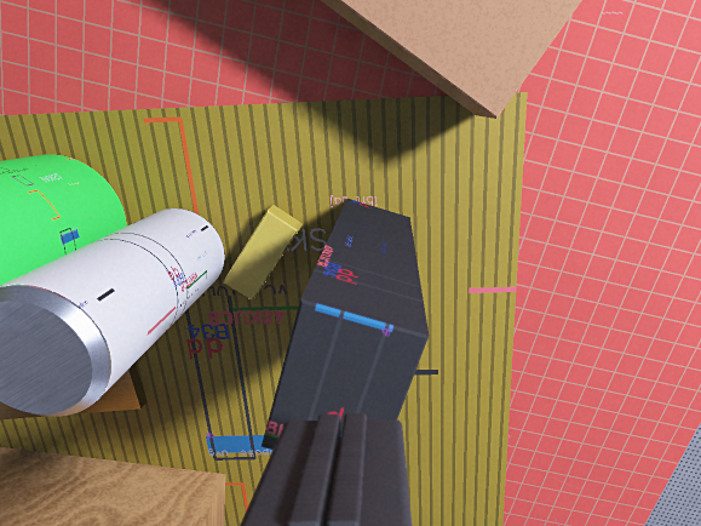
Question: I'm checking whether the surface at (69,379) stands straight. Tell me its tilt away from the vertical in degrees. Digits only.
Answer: 90

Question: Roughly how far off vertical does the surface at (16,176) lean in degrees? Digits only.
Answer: 0

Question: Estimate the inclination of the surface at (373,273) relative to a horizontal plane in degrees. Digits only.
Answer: 90

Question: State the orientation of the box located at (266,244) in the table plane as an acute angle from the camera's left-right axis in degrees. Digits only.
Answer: 56

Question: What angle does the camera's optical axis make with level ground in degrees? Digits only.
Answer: 71

